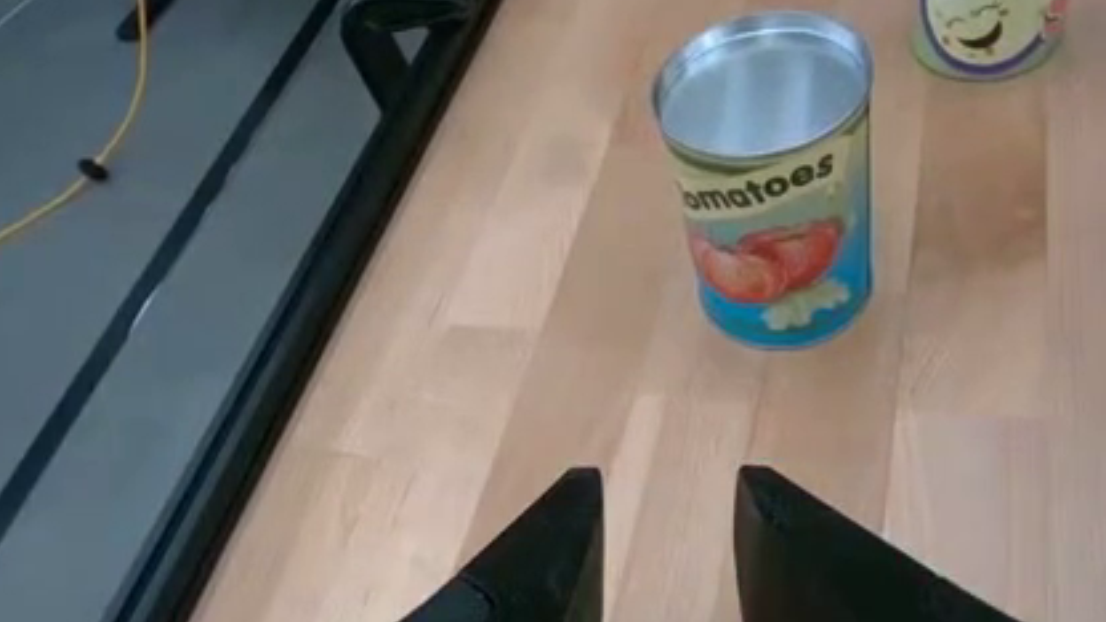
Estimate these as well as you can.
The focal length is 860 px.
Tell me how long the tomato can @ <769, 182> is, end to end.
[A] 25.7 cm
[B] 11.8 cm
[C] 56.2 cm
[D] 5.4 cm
B
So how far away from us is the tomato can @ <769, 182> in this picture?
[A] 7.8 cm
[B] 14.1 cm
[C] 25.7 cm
C
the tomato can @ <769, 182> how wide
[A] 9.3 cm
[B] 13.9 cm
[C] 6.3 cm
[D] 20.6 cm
C
